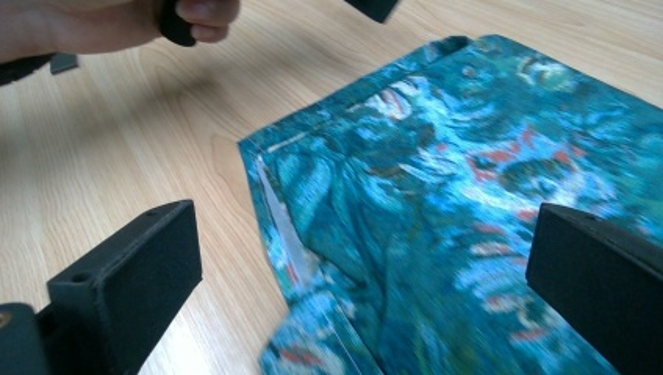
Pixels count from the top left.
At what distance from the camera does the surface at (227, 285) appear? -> 15.3 cm.
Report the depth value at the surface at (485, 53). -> 22.1 cm.
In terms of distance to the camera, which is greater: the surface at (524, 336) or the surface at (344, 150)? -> The surface at (344, 150).
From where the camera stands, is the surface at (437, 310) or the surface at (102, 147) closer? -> The surface at (437, 310).
